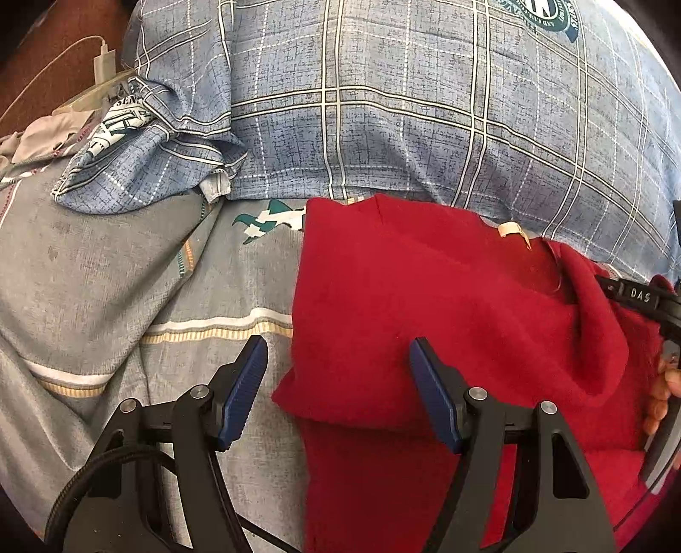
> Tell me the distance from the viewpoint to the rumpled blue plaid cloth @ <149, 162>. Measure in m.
Close to 0.182 m.
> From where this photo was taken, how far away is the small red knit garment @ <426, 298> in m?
The camera is 0.140 m from the small red knit garment @ <426, 298>.
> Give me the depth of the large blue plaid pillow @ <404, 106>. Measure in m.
0.200 m.
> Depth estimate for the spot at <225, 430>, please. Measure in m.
0.061 m, roughly.
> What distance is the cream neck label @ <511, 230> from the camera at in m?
Depth: 0.221 m.
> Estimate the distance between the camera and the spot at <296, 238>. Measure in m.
0.208 m.
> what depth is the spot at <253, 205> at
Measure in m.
Somewhere near 0.267 m.
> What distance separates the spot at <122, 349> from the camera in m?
Roughly 0.129 m.
